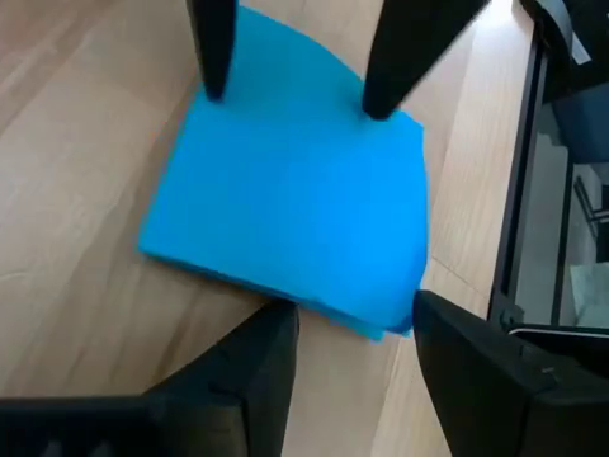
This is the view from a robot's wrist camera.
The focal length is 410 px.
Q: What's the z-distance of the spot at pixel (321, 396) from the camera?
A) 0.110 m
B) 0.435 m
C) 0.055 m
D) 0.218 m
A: A
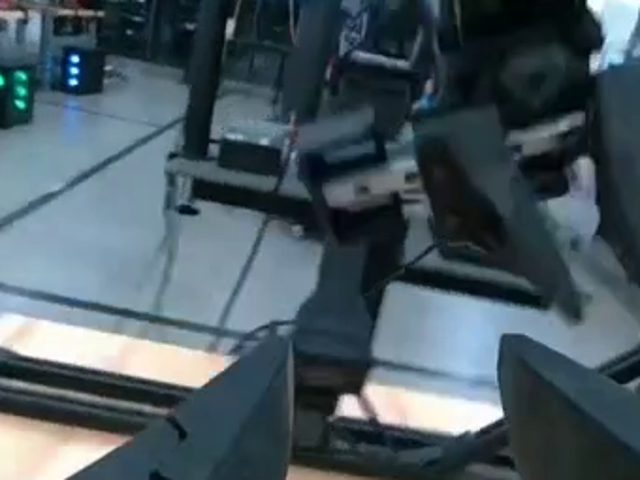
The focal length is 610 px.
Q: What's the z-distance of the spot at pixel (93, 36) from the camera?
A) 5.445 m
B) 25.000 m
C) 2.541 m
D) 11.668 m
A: A
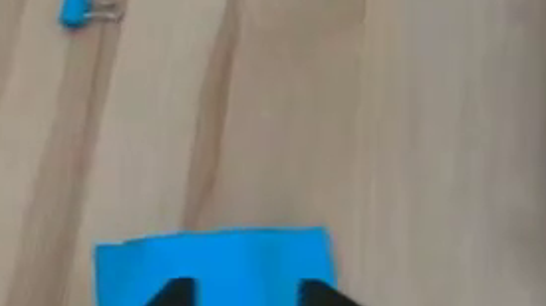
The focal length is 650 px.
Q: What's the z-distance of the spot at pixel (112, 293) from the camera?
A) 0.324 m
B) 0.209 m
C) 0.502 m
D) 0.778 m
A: B
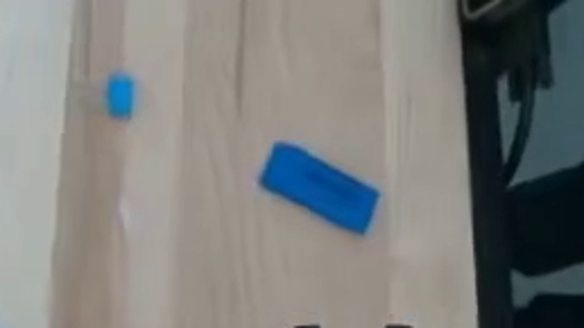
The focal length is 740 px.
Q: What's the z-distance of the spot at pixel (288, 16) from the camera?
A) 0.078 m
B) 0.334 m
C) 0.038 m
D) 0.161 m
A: B
